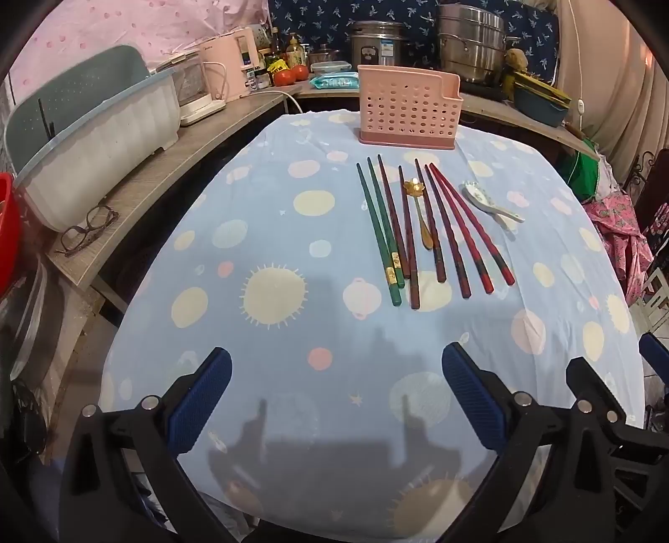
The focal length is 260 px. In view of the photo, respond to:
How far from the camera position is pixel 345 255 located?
0.265 m

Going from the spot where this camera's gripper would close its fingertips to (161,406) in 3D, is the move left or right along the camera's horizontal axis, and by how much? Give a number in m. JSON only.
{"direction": "left", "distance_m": 0.055}

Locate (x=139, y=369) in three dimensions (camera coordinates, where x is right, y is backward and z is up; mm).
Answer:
(-203, -194, -102)

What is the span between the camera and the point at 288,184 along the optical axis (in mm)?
348

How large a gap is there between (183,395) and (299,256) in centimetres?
21.0

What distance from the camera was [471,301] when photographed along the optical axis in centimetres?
22.2

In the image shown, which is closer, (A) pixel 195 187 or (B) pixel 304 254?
(B) pixel 304 254

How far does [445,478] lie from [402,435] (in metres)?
0.053

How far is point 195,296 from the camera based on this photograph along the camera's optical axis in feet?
0.801

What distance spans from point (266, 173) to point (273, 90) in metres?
0.516

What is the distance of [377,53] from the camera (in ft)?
2.345

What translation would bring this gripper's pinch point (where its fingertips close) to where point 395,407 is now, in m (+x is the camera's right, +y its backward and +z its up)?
(0.046, -0.042, -0.070)

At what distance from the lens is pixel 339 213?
306 mm

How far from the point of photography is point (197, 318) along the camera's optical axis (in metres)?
0.228

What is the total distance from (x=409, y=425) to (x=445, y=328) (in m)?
0.090

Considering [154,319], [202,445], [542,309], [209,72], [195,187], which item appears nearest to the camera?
[202,445]

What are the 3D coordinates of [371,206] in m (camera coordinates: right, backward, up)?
(0.045, -0.309, 0.080)

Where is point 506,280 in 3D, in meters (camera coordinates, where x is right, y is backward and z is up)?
(0.184, -0.231, -0.010)

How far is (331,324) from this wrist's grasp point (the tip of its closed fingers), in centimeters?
9.0

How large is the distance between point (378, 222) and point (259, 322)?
0.170 meters

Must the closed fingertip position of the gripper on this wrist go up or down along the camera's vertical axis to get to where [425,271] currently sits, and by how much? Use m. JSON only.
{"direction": "up", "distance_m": 0.034}

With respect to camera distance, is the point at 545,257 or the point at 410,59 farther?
the point at 410,59

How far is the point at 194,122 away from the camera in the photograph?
0.528 meters

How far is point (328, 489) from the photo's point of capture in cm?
13.6

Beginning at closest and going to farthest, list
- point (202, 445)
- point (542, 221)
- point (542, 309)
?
point (202, 445)
point (542, 309)
point (542, 221)

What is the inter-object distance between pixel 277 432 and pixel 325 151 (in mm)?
407

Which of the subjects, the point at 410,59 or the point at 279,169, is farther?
the point at 410,59
